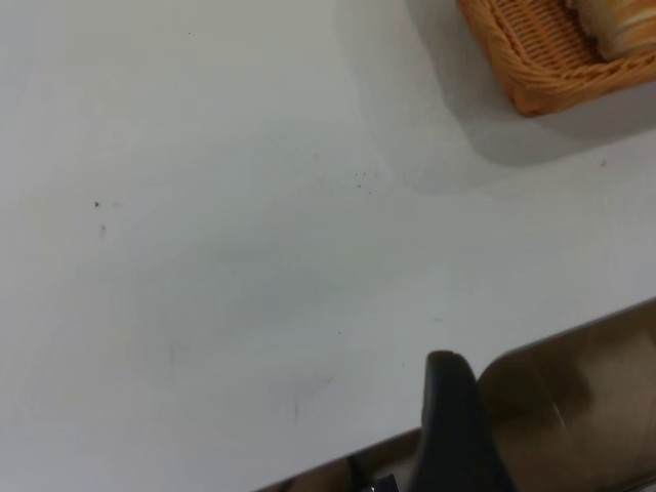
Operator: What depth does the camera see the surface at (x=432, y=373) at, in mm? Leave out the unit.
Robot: 115
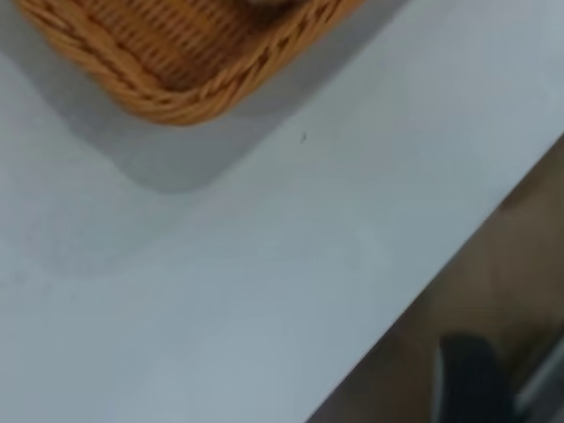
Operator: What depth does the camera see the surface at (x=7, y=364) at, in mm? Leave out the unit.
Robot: 396
